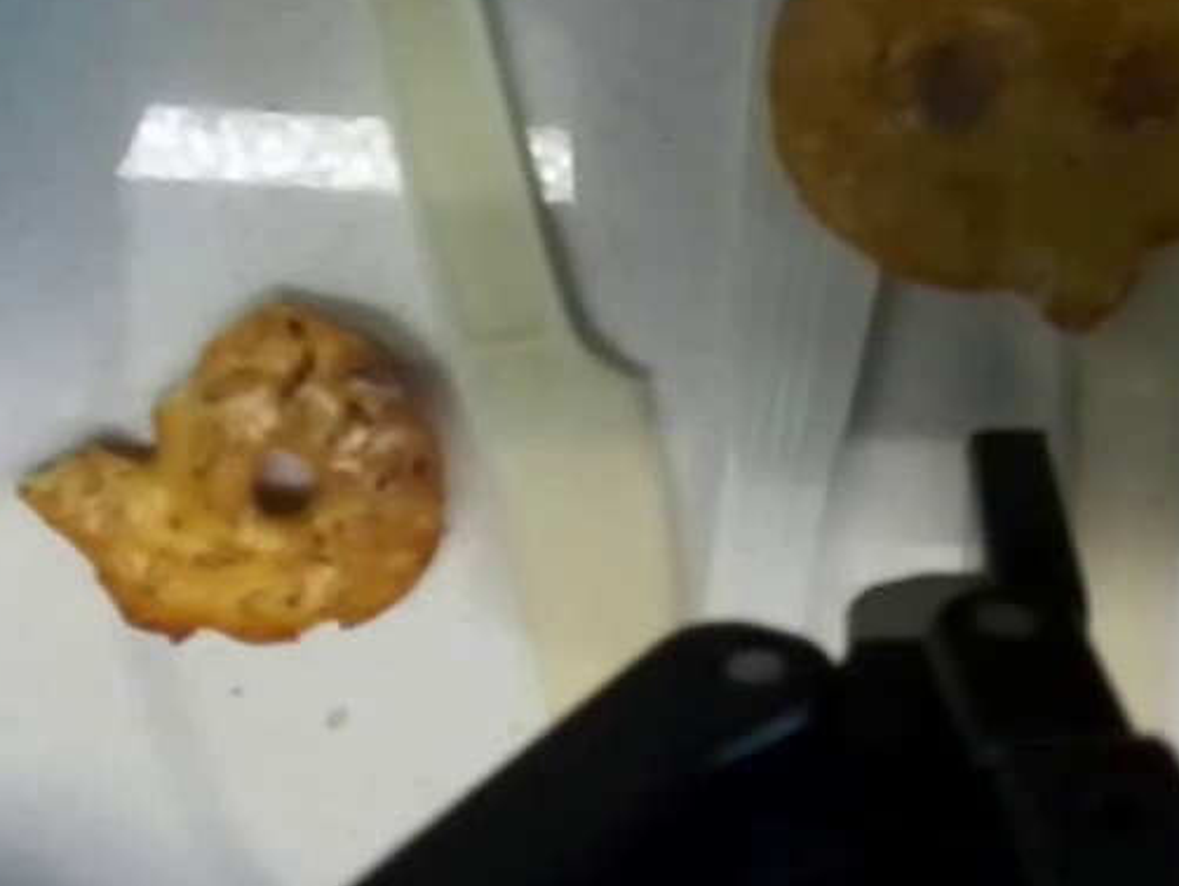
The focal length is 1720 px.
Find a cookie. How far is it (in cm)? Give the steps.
Location: (257, 527)
Opposite edges: (178, 389), (355, 624)
Size in pixels = sqrt((355 - 178)^2 + (624 - 389)^2) = 294 px
True size: about 2.9 cm
Depth = focal length * true size / size in pixels = 1720 * 2.9 / 294 = 17.0 cm
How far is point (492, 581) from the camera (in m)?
0.180
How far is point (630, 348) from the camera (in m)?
0.169
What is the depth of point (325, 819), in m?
0.194
